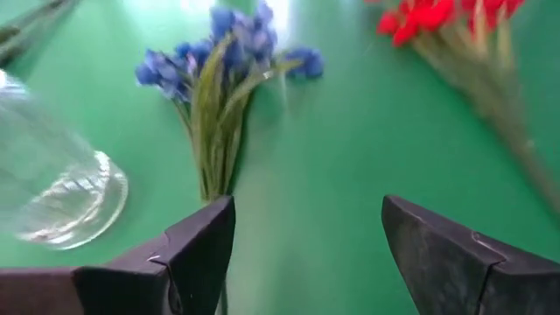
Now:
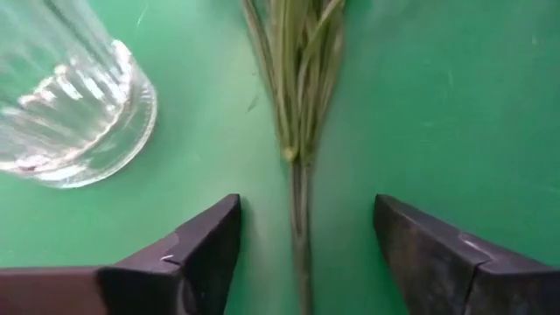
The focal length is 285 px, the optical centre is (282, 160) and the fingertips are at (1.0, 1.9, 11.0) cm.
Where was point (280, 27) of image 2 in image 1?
[198, 130]
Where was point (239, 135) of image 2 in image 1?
[182, 202]
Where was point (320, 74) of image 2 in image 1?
[225, 152]
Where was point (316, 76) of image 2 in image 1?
[221, 153]
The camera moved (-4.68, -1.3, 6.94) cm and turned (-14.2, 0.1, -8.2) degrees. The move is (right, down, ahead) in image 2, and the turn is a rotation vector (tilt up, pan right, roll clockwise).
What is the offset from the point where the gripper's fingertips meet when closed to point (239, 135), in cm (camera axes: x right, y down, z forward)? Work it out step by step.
Match in image 1: (182, 202)
Lens distortion: small
Without the rotation = (182, 202) rotated by (14.2, -0.1, 8.2) degrees = (181, 116)
Disparity in x = 181 - 239 = -58 px
Pixels from centre = 181 - 282 = -101 px
Depth = (focal length * move right - pixels from centre * move ahead) / disparity = (285 * (-4.68) - (-101) * 6.94) / (-58) = (-1333.8 - (-700.94)) / (-58) = -632.86 / (-58) = 10.9 cm
Right of the camera = (x - centre x) * depth / focal length = (239 - 282) * 10.9 / 285 = -1.6 cm
Down from the camera = (y - centre y) * depth / focal length = (135 - 160) * 10.9 / 285 = -1.0 cm
Offset = (right, down, depth) - fingertips = (-1.6, -1.0, 10.9) - (1.0, 1.9, 11.0) = (-2.6, -2.9, -0.1) cm
Is that point where the fingertips would close? no
